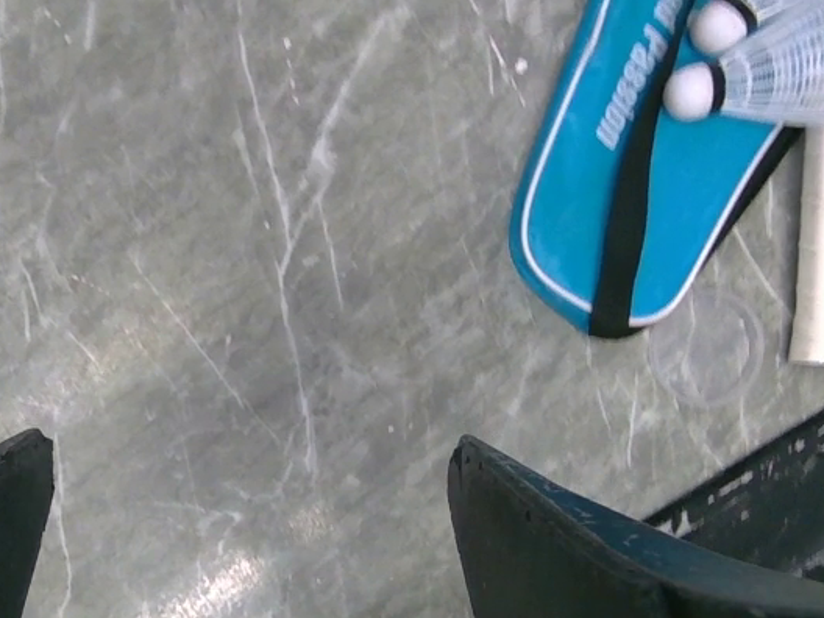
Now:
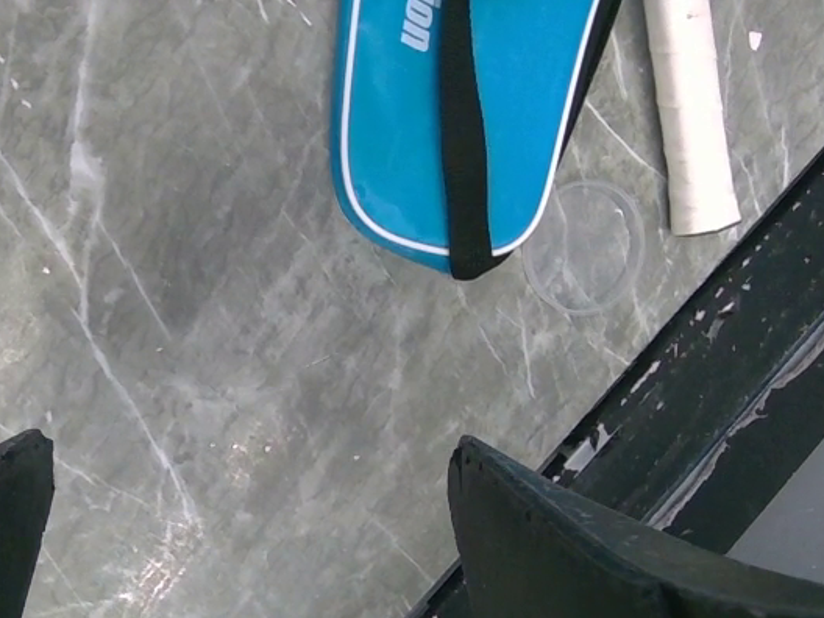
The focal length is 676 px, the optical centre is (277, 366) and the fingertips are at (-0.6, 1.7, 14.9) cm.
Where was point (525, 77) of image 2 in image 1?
[689, 190]
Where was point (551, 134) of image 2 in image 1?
[701, 241]
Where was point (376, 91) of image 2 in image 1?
[565, 166]
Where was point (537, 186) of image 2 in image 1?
[680, 278]
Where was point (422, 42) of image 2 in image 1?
[611, 142]
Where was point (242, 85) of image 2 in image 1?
[459, 134]
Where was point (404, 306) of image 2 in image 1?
[538, 348]
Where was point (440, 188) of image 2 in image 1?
[598, 255]
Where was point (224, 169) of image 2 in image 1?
[426, 192]
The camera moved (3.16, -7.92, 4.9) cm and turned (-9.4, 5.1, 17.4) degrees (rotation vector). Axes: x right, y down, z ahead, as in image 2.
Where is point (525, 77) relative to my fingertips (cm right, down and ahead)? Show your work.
Same point in image 1: (689, 190)
Lens distortion: small
With the camera's turn undone = (689, 190) rotated by (9.4, -5.1, -17.4) degrees = (549, -34)
Disparity in y = -34 - 77 = -111 px
Pixels from centre = -34 - 366 = -400 px
Depth = (focal length · move down - pixels from centre · move ahead) / disparity = (676 · (-7.92) - (-400) · 4.9) / (-111) = (-5353.92 - (-1960)) / (-111) = -3393.92 / (-111) = 30.6 cm
Right of the camera ≈ 11.3 cm
Down from the camera ≈ -13.2 cm
Offset = (right, down, depth) - fingertips = (11.3, -13.2, 30.6) - (-0.6, 1.7, 14.9) = (11.9, -14.9, 15.7) cm
Between the fingers? no
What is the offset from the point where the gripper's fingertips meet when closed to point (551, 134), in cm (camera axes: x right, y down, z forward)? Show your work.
Same point in image 1: (701, 241)
Lens distortion: small
With the camera's turn undone = (701, 241) rotated by (9.4, -5.1, -17.4) degrees = (571, 16)
Disparity in y = 16 - 134 = -118 px
Pixels from centre = 16 - 366 = -350 px
Depth = (focal length · move down - pixels from centre · move ahead) / disparity = (676 · (-7.92) - (-350) · 4.9) / (-118) = (-5353.92 - (-1715)) / (-118) = -3638.92 / (-118) = 30.8 cm
Right of the camera = (x - centre x) · depth / focal length = (551 - 277) · 30.8 / 676 = 12.5 cm
Down from the camera = (y - centre y) · depth / focal length = (134 - 366) · 30.8 / 676 = -10.6 cm
Offset = (right, down, depth) - fingertips = (12.5, -10.6, 30.8) - (-0.6, 1.7, 14.9) = (13.1, -12.3, 15.9) cm
Between the fingers? no
